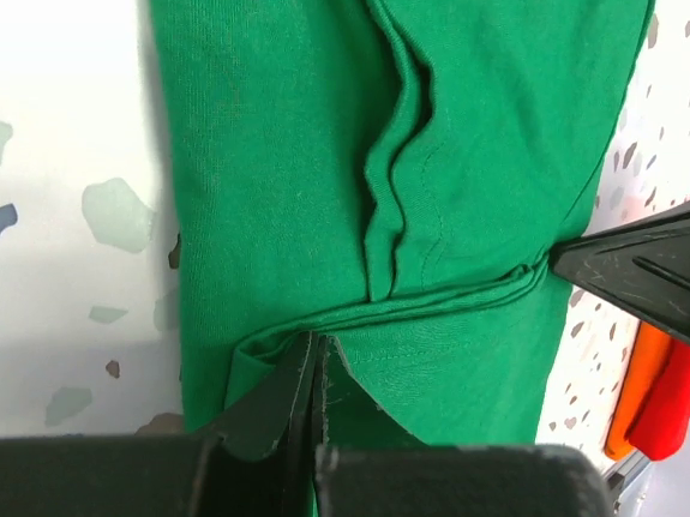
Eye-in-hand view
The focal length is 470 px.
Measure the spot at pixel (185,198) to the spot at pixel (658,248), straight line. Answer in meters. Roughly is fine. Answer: Approximately 0.21 m
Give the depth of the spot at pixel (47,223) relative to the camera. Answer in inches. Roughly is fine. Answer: Approximately 4 in
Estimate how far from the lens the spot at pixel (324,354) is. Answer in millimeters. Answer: Approximately 121 mm
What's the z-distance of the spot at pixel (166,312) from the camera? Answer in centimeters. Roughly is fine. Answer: Approximately 12 cm
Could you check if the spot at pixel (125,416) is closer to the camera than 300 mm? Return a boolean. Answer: True
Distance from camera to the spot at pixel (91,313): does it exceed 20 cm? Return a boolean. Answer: False
